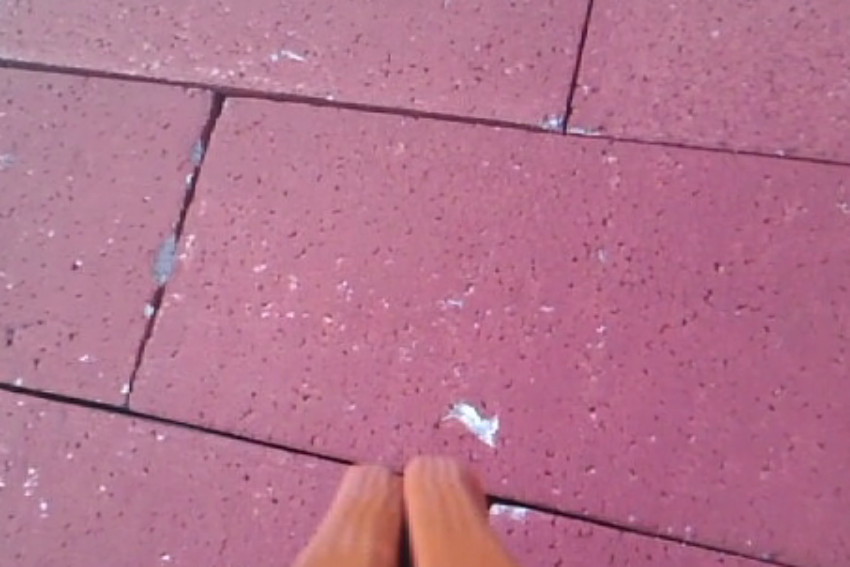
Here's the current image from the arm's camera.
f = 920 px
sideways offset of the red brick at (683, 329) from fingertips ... 8 centimetres to the right.
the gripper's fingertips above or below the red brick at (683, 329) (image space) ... Below.
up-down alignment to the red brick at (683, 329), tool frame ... 4 centimetres down.
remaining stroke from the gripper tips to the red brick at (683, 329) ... 15 centimetres.
